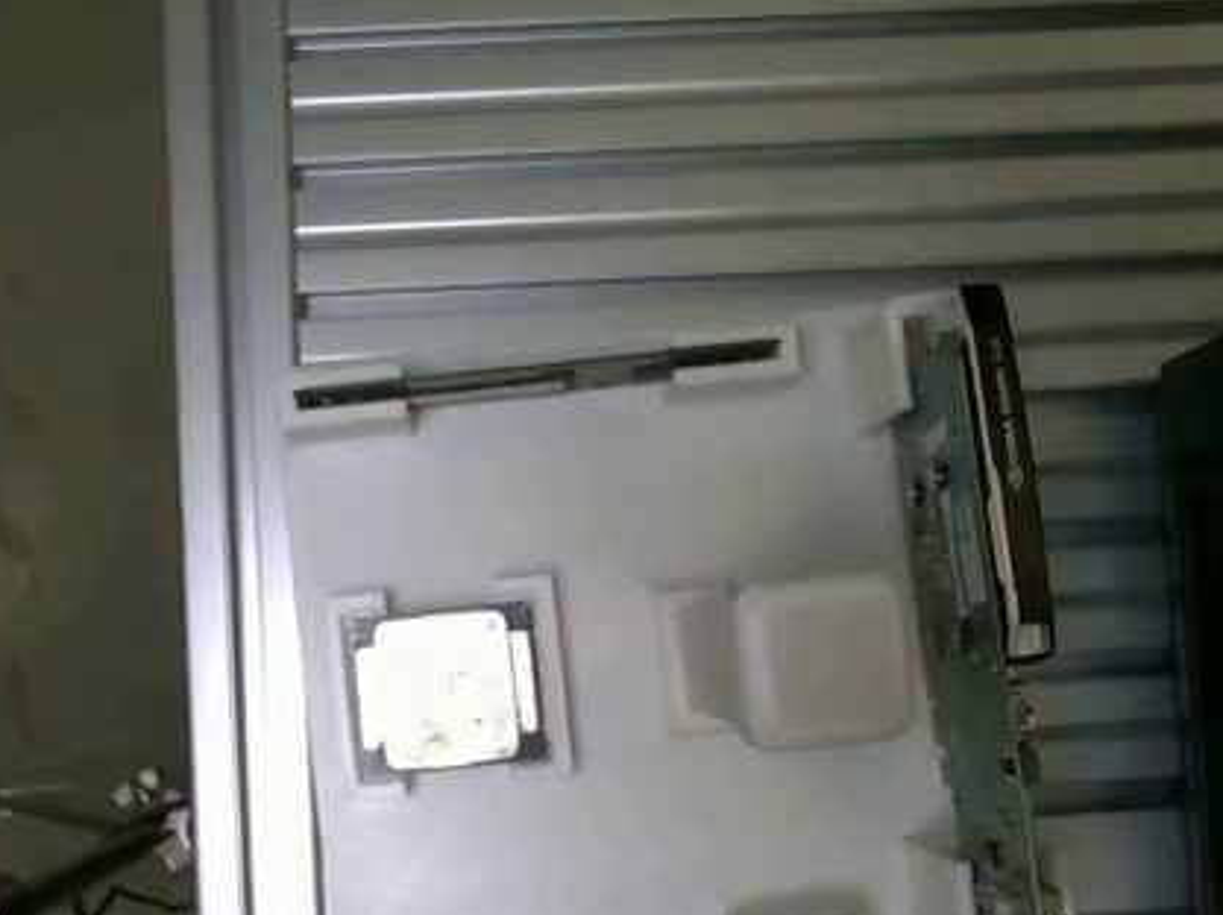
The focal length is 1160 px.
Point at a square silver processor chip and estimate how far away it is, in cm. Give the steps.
Pixel: (447, 696)
Edges: (355, 700), (536, 682)
Size in pixels = √((536 - 355)² + (700 - 682)²) = 182 px
Physical size ≈ 5.1 cm
Depth = focal length × physical size / size in pixels = 1160 × 5.1 / 182 = 32.5 cm
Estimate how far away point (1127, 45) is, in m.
0.352
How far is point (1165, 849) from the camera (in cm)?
34.3
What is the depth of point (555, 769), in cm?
32.6
